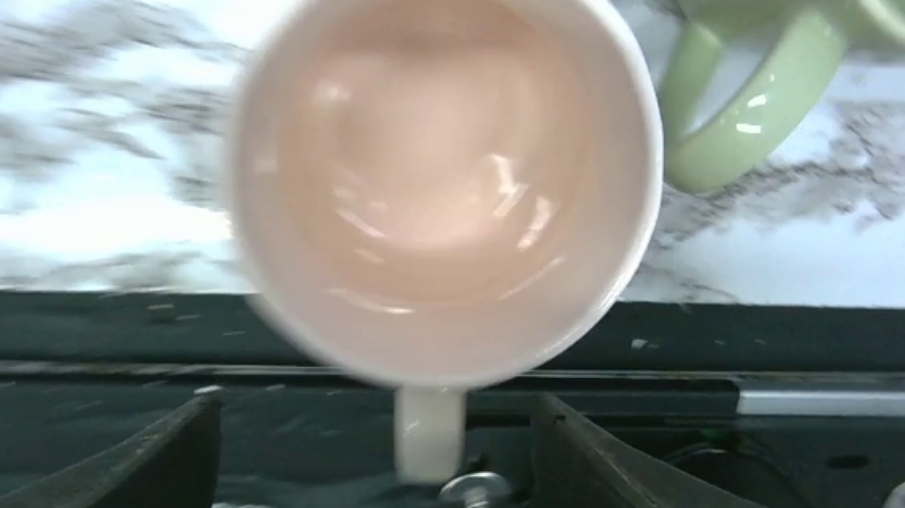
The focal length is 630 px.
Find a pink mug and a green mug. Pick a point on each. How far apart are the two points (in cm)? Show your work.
Pink mug: pixel (445, 188), depth ≈ 18.4 cm
Green mug: pixel (778, 43), depth ≈ 12.2 cm
Offset in the image plane ≈ 6.3 cm
Depth offset = 18.4 - 12.2 = 6.2 cm
Straight-line distance = √(offset in the image plane² + depth offset²) = √(6.3² + 6.2²) = 8.8 cm
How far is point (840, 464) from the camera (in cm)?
24.8
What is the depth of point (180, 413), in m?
0.134
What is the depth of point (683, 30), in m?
0.177
